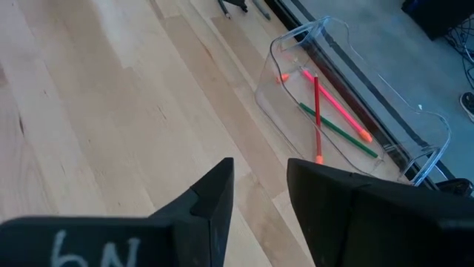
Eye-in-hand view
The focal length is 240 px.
[request] How far away is the green stick at (306, 108) from the hand's fingertips? Give it in cm. Answer in JSON.
[reply] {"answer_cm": 34.4}
